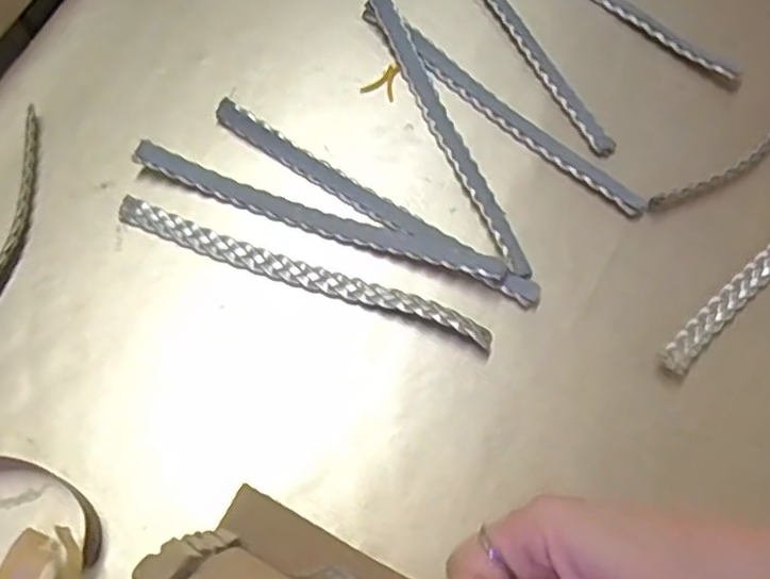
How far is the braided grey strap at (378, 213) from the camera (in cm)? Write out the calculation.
Edge pixels: (216, 109), (538, 303)
Actual span ≈ 18.9 cm
Span in the image = √((538 - 216)² + (303 - 109)²) = 376 px
Focal length ≈ 730 px
Distance = focal length · actual span / span in the image = 730 · 18.9 / 376 = 36.7 cm
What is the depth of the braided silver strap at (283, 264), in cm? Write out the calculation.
Edge pixels: (120, 209), (493, 339)
Actual span ≈ 19.0 cm
Span in the image = √((493 - 120)² + (339 - 209)²) = 395 px
Distance = focal length · actual span / span in the image = 730 · 19.0 / 395 = 35.1 cm
